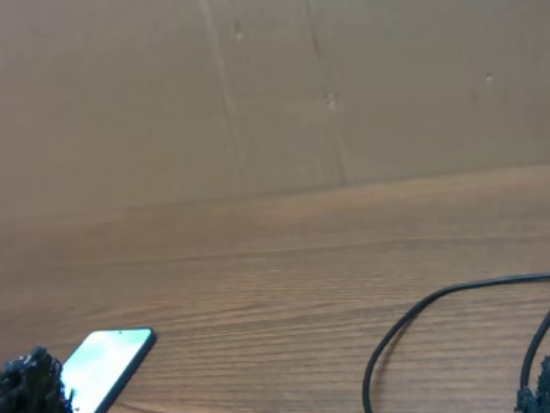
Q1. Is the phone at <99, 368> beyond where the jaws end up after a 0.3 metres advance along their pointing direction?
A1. No.

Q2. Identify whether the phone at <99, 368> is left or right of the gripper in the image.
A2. From what I can see, left.

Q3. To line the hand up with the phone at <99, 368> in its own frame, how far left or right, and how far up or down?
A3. Move 0.181 metres left and 0.229 metres down.

